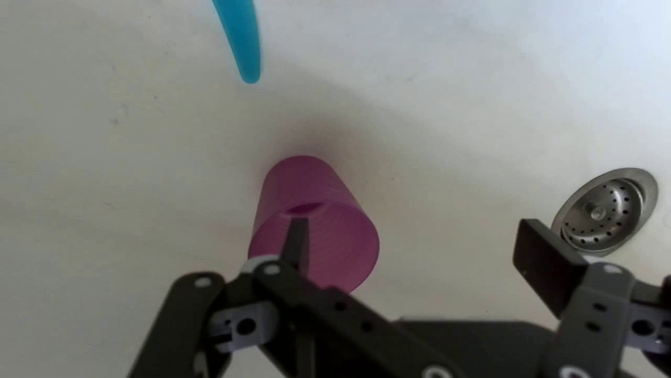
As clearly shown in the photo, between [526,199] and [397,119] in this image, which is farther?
[526,199]

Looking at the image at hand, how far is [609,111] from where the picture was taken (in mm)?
304

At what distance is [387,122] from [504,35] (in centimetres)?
9.6

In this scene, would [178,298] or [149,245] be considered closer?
[178,298]

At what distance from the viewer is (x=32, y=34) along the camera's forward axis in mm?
209

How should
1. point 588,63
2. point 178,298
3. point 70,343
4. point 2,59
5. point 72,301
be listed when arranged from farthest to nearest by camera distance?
point 70,343 → point 72,301 → point 588,63 → point 2,59 → point 178,298

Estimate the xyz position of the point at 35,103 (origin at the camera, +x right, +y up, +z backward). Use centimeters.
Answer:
(-17.9, 5.1, -22.7)

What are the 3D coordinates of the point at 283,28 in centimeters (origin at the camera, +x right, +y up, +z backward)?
(-3.3, 9.7, -23.1)

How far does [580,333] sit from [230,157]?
0.231m

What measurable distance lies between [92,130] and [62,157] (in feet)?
0.091

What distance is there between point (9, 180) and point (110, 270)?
9.1 centimetres

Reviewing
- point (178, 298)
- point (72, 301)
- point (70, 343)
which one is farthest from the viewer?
point (70, 343)

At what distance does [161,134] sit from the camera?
25.0 cm

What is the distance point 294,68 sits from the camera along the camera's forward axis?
24.5 centimetres

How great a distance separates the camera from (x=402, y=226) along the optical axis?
327 millimetres

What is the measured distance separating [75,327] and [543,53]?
42.1cm

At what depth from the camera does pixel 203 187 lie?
27.5cm

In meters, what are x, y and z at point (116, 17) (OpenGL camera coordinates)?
(-0.122, 0.096, -0.212)

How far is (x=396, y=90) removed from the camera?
0.868 ft

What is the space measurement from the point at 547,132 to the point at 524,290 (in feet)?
0.593

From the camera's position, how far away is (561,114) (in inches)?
11.77

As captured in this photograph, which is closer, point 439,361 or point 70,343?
point 439,361

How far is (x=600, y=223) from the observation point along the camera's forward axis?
380 millimetres
